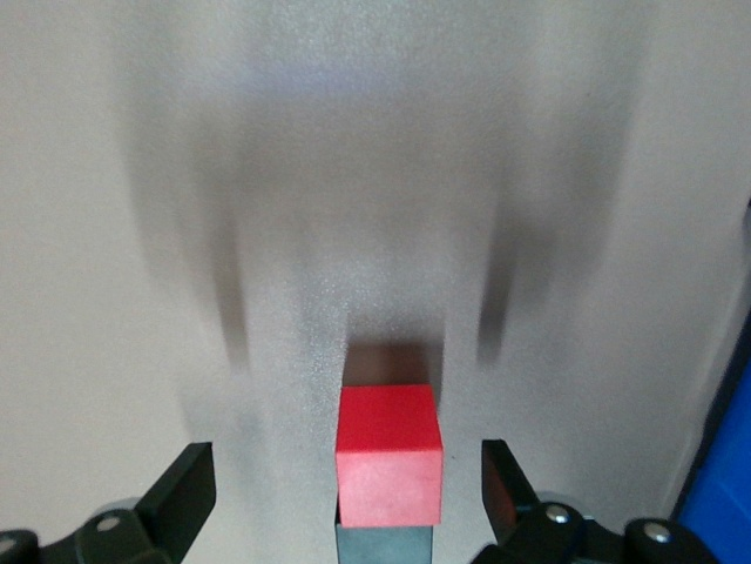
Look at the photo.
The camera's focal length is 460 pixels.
How far am I from the small red cube, measured at the fingertips?
a. 5.4 cm b. 11.8 cm c. 1.1 cm d. 2.5 cm
d
